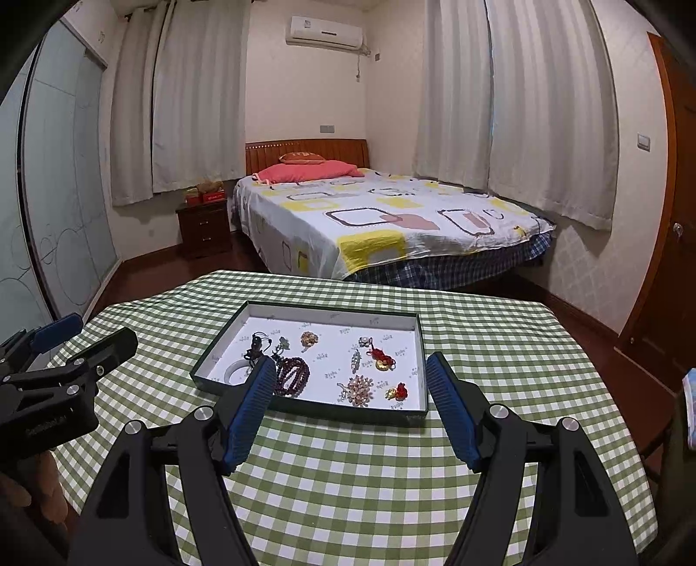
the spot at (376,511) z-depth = 8.1 in
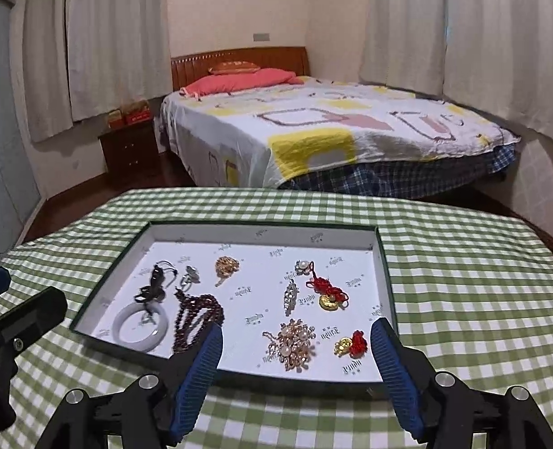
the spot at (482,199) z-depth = 52.8 in
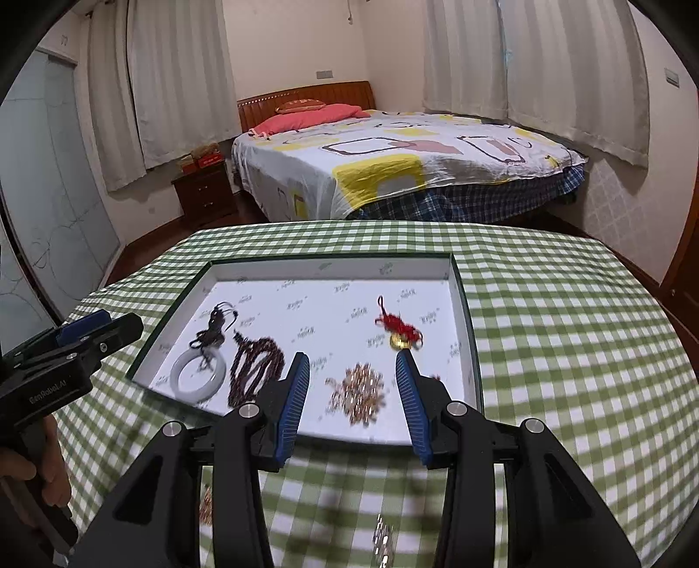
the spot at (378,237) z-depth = 17.1 in
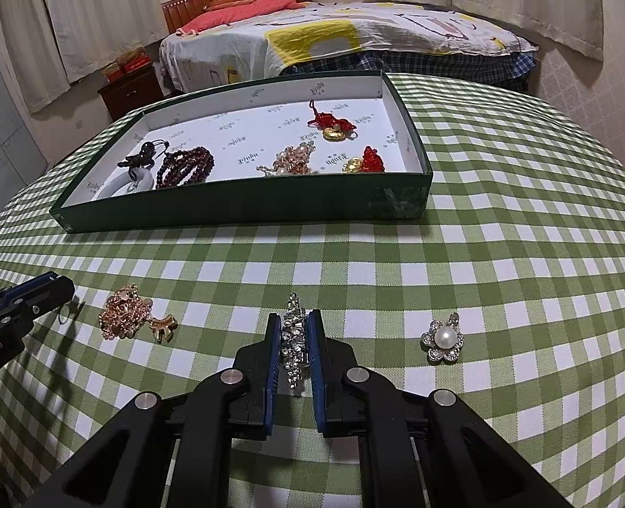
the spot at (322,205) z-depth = 6.4 in
